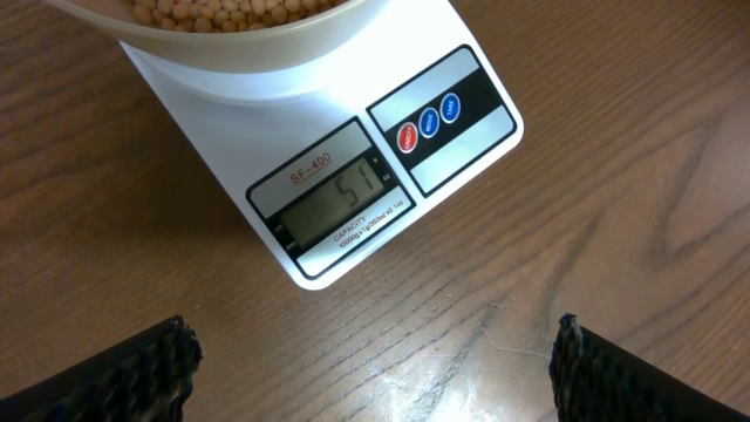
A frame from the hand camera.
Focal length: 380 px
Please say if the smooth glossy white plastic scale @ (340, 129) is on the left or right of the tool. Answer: left
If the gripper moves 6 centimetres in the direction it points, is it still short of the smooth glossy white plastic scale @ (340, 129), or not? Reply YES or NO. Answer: YES.
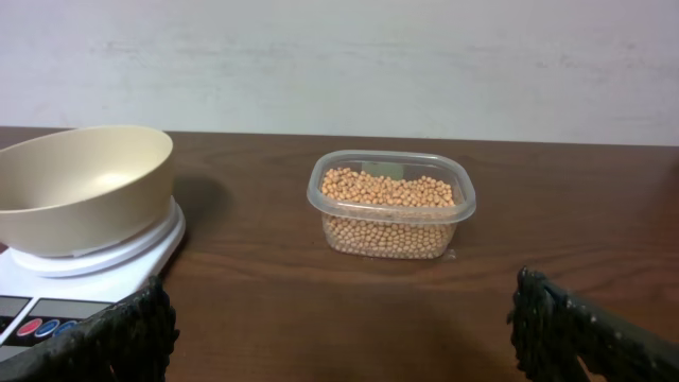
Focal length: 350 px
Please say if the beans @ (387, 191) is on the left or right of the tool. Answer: right
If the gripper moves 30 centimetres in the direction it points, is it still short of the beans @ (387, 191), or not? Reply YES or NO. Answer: NO.
